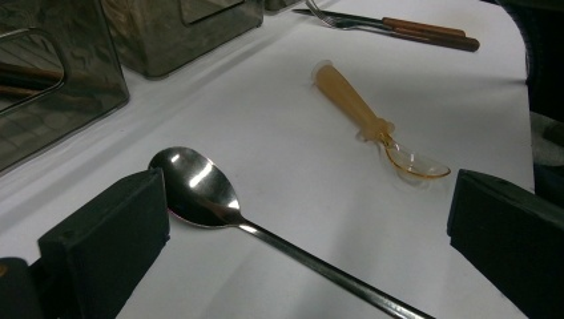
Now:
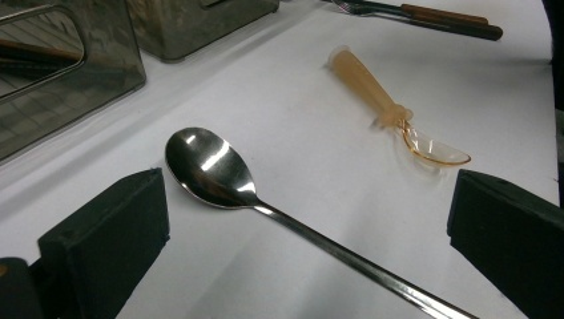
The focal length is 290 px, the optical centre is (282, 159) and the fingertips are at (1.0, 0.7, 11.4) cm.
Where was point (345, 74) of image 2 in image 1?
[329, 88]
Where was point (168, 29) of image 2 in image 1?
[150, 46]
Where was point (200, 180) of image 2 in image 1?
[182, 200]
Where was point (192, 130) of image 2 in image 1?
[175, 150]
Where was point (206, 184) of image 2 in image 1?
[189, 204]
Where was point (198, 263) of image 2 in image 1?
[183, 286]
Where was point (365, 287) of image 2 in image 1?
[350, 304]
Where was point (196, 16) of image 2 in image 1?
[179, 33]
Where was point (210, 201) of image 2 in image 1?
[193, 221]
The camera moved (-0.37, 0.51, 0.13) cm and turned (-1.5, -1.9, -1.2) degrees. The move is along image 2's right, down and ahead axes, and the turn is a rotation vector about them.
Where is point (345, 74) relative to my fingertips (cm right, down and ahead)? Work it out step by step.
In image 1: (329, 88)
Lens distortion: small
Without the rotation = (329, 88) rotated by (1.5, 1.9, 1.2) degrees = (341, 81)
Shift in y = 81 - 74 = 7 px, too small to triangulate
Depth ≈ 22.3 cm
Right of the camera = (x - centre x) * depth / focal length = (345 - 282) * 22.3 / 290 = 4.8 cm
Down from the camera = (y - centre y) * depth / focal length = (74 - 159) * 22.3 / 290 = -6.5 cm
Offset = (right, down, depth) - fingertips = (4.8, -6.5, 22.3) - (1.0, 0.7, 11.4) = (3.8, -7.2, 10.9) cm
Is that point where the fingertips would close? no
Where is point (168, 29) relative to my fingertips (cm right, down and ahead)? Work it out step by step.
In image 1: (150, 46)
Lens distortion: small
Without the rotation = (150, 46) rotated by (1.5, 1.9, 1.2) degrees = (163, 36)
Shift in y = 36 - 29 = 7 px, too small to triangulate
Depth ≈ 20.1 cm
Right of the camera = (x - centre x) * depth / focal length = (168 - 282) * 20.1 / 290 = -7.9 cm
Down from the camera = (y - centre y) * depth / focal length = (29 - 159) * 20.1 / 290 = -9.0 cm
Offset = (right, down, depth) - fingertips = (-7.9, -9.0, 20.1) - (1.0, 0.7, 11.4) = (-8.9, -9.7, 8.7) cm
Is that point where the fingertips would close? no
